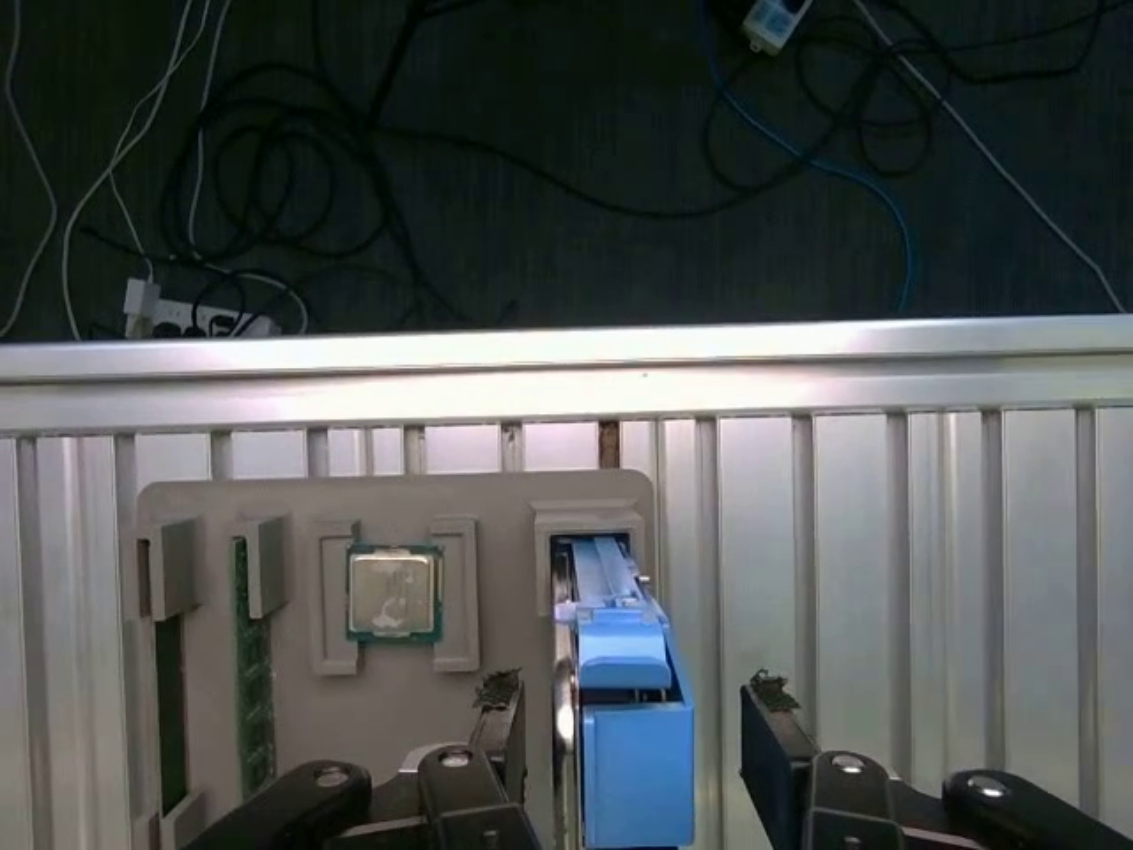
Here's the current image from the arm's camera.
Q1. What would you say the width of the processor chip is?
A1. ~3.5 centimetres

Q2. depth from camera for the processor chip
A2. ~26.5 centimetres

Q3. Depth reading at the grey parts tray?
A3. ~27.8 centimetres

